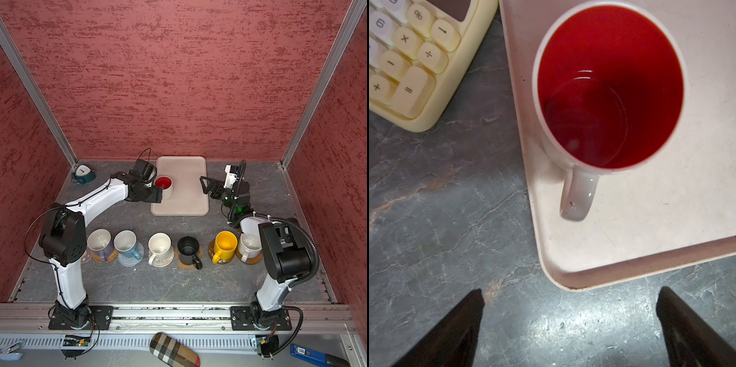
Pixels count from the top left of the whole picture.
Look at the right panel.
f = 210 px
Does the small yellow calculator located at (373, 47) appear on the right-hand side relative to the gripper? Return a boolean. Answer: false
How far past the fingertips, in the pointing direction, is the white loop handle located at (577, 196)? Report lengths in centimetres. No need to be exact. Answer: roughly 4 centimeters
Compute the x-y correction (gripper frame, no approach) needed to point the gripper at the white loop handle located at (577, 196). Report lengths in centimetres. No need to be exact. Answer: right 1 centimeter, then up 3 centimeters
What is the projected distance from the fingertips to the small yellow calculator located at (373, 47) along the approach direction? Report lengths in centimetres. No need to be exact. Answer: roughly 11 centimeters
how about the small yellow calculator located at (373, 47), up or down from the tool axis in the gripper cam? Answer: up
